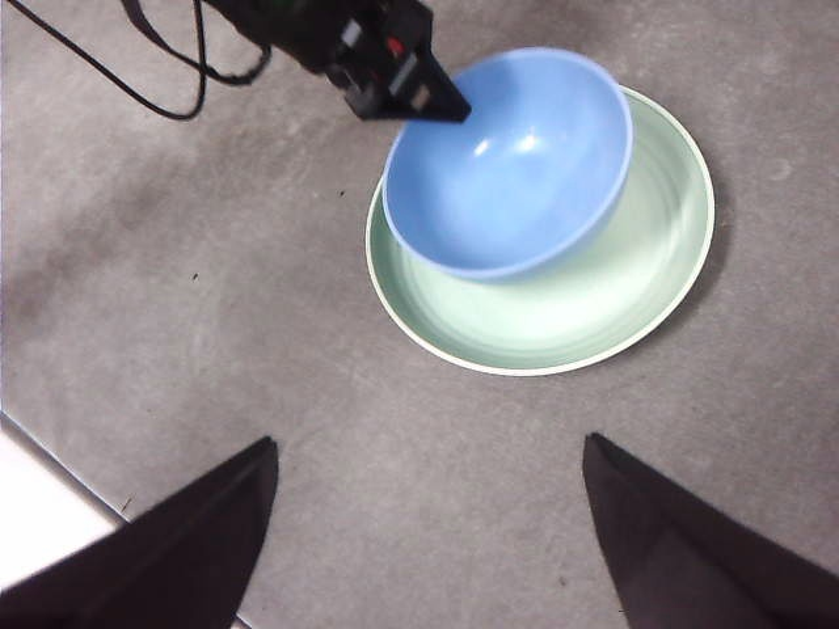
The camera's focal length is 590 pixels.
The direct distance between the blue bowl located at (490, 195) and the green plate located at (569, 317) works out to 9.2 cm.
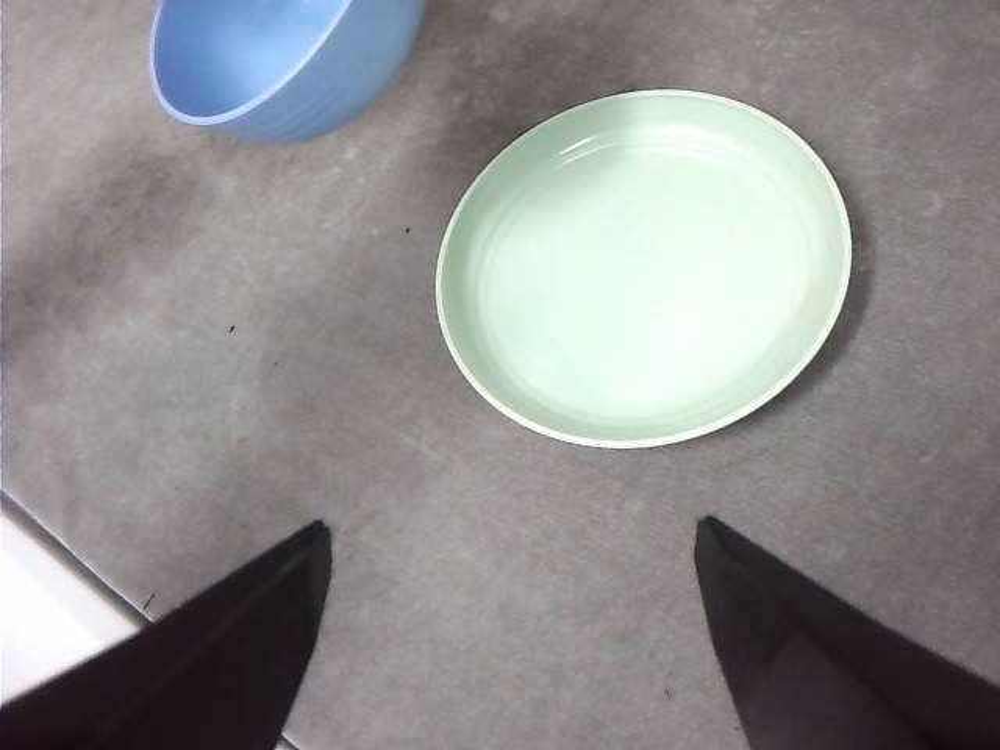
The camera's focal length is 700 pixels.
The direct distance between the green plate located at (644, 264) and the blue bowl located at (247, 69) works out to 22.6 cm.
